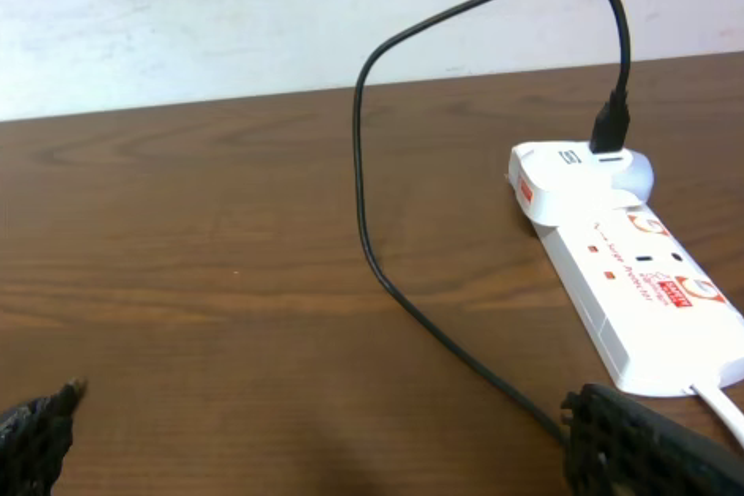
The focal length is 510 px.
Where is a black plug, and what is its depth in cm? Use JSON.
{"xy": [613, 116], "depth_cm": 28.6}
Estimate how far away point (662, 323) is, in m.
0.234
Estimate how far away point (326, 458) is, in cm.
23.3
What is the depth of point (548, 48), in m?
0.537
